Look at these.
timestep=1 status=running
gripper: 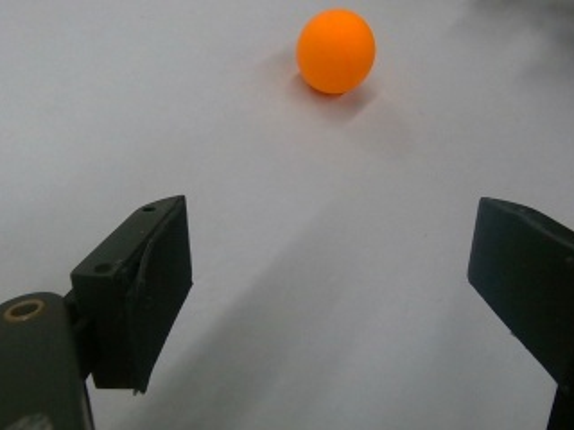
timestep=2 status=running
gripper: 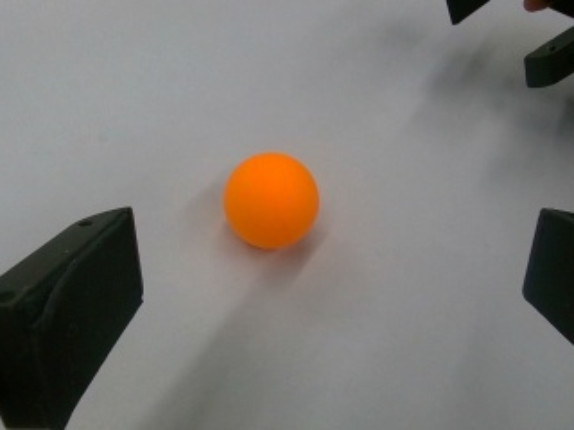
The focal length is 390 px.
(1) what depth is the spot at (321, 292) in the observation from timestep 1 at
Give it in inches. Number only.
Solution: 5.9
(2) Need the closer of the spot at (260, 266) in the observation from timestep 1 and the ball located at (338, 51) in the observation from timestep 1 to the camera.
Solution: spot at (260, 266) in the observation from timestep 1
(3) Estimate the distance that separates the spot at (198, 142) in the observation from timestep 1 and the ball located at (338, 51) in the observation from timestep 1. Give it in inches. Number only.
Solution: 3.1
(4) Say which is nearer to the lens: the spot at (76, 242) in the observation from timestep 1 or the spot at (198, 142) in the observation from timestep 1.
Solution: spot at (76, 242) in the observation from timestep 1
